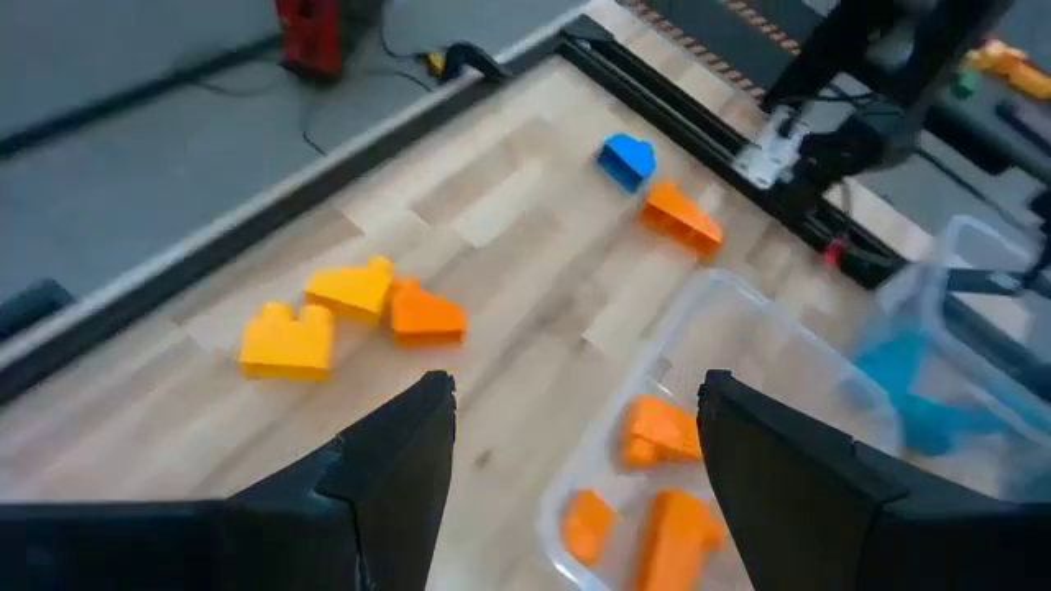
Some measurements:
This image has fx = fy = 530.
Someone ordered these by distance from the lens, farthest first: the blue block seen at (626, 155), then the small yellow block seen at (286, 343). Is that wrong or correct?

correct

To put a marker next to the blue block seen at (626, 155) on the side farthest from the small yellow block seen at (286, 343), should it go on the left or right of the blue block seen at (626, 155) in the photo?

right

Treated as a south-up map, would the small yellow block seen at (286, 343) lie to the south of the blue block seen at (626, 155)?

no

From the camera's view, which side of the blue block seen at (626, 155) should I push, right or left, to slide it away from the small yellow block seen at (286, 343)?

left

